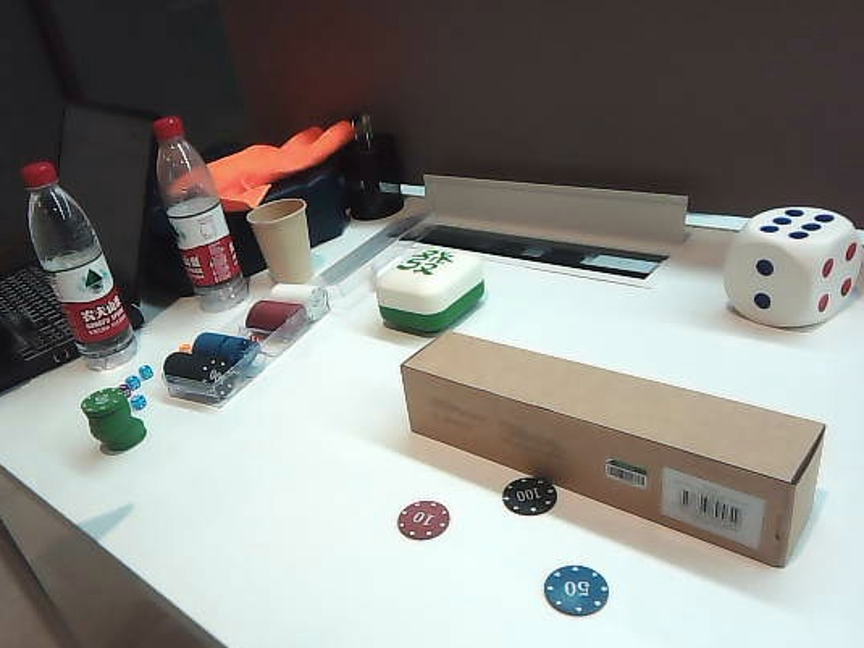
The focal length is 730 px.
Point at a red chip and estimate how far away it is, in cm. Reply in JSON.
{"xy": [423, 517], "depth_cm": 54.0}
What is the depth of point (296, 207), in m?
0.924
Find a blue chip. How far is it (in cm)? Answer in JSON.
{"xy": [575, 589], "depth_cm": 46.1}
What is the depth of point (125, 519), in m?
0.609
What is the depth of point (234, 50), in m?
1.210
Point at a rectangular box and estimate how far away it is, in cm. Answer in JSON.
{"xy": [719, 469], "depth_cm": 44.0}
